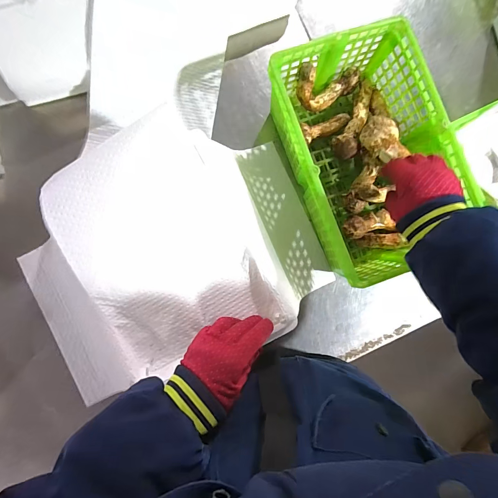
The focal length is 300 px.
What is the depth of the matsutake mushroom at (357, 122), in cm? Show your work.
Edge pixels: (372, 84), (337, 156)
Physical size ~ 12.8 cm
Size in the image = sqrt((372 - 337)**2 + (156 - 84)**2) = 80 px
Distance = focal length * physical size / size in the image = 300 * 12.8 / 80 = 48.0 cm
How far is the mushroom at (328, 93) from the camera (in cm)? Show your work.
Edge pixels: (296, 80), (359, 80)
Physical size ~ 9.8 cm
Size in the image = 359 - 296 = 63 px
Distance = focal length * physical size / size in the image = 300 * 9.8 / 63 = 46.7 cm
